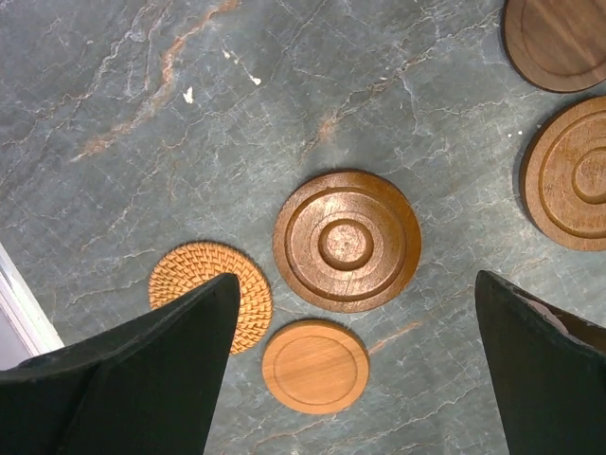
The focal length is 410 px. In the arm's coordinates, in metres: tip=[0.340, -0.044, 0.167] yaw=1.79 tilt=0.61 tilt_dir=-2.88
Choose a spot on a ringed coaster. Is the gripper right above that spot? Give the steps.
Ringed coaster: at (347, 241)
Spot straight below the gripper: (363, 198)
Offset right in the picture: about -0.012 m
Offset up in the picture: about -0.033 m
Picture right, in the arm's axes = (cos(yaw), sin(yaw)) = (cos(1.79), sin(1.79)) = (-0.217, 0.976)
Picture up, in the arm's axes = (-sin(yaw), cos(yaw)) = (-0.976, -0.217)
Move = offset right * picture right + offset up * picture up = -0.012 * (-0.217, 0.976) + (-0.033) * (-0.976, -0.217) = (0.035, -0.005) m
Target = tip + move = (0.340, -0.044) + (0.035, -0.005) = (0.375, -0.049) m
Length of the move = sqrt(0.035^2 + (-0.005)^2) = 0.035 m
Lined up (within 0.02 m)? 0.035 >= 0.02, so no
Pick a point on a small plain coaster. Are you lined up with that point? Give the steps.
Small plain coaster: at (315, 366)
Spot straight below the gripper: (363, 198)
Offset right in the picture: about -0.040 m
Offset up in the picture: about -0.143 m
Picture right, in the arm's axes = (cos(yaw), sin(yaw)) = (cos(1.79), sin(1.79)) = (-0.217, 0.976)
Picture up, in the arm's axes = (-sin(yaw), cos(yaw)) = (-0.976, -0.217)
Move = offset right * picture right + offset up * picture up = -0.040 * (-0.217, 0.976) + (-0.143) * (-0.976, -0.217) = (0.148, -0.008) m
Target = tip + move = (0.340, -0.044) + (0.148, -0.008) = (0.488, -0.052) m
Length of the move = sqrt(0.148^2 + (-0.008)^2) = 0.148 m
Lined up (within 0.02 m)? 0.148 >= 0.02, so no
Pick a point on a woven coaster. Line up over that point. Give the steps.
Woven coaster: at (254, 300)
Spot straight below the gripper: (363, 198)
Offset right in the picture: about -0.086 m
Offset up in the picture: about -0.082 m
Picture right, in the arm's axes = (cos(yaw), sin(yaw)) = (cos(1.79), sin(1.79)) = (-0.217, 0.976)
Picture up, in the arm's axes = (-sin(yaw), cos(yaw)) = (-0.976, -0.217)
Move = offset right * picture right + offset up * picture up = -0.086 * (-0.217, 0.976) + (-0.082) * (-0.976, -0.217) = (0.099, -0.066) m
Target = tip + move = (0.340, -0.044) + (0.099, -0.066) = (0.439, -0.110) m
Length of the move = sqrt(0.099^2 + (-0.066)^2) = 0.119 m
Lined up before the move (within 0.02 m)? 0.119 >= 0.02, so no
